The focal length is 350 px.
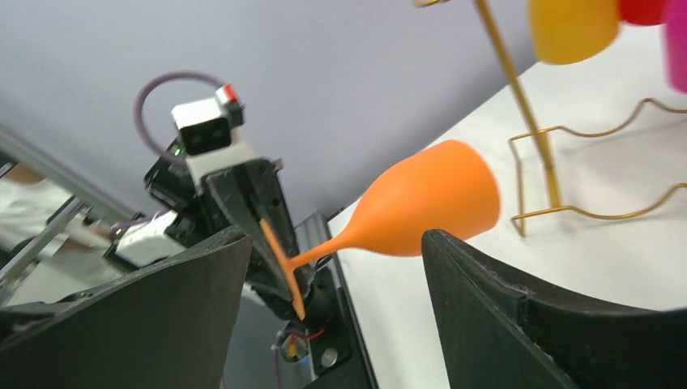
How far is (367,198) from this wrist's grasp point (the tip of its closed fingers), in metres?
0.115

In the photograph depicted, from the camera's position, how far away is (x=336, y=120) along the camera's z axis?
0.740m

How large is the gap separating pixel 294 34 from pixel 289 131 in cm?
18.9

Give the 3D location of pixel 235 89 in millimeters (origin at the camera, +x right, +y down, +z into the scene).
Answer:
(-202, -197, 666)

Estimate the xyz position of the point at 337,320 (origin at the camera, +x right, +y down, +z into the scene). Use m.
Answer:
(-0.006, 0.210, 0.573)

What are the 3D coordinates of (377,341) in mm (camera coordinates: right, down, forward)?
(55, 219, 514)

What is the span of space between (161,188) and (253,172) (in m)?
0.123

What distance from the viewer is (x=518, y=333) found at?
7.1 centimetres

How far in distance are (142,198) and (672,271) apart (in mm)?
851

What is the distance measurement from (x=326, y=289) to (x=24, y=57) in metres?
0.641

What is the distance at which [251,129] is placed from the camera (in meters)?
0.712

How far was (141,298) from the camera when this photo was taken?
0.075m

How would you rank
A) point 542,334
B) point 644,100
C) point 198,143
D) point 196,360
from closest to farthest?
1. point 542,334
2. point 196,360
3. point 198,143
4. point 644,100

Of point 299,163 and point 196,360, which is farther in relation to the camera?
point 299,163

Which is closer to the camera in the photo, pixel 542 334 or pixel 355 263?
pixel 542 334

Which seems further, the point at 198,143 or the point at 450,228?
the point at 198,143

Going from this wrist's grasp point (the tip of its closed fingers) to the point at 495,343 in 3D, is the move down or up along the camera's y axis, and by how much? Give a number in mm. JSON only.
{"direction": "down", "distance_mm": 17}

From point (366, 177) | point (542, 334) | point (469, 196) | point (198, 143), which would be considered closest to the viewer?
point (542, 334)

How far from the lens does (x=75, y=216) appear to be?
779 mm

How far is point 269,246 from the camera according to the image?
27.0cm

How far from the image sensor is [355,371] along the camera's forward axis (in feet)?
1.626

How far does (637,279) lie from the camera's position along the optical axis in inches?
14.40

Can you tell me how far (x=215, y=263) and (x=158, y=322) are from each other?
0.116ft

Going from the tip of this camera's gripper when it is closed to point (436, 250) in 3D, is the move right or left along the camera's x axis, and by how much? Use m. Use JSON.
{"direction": "right", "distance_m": 0.038}

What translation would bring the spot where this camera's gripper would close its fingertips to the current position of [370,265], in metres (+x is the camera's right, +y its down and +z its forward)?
(0.056, 0.111, 0.476)

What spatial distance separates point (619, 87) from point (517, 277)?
0.624m

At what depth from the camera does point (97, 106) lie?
630 mm
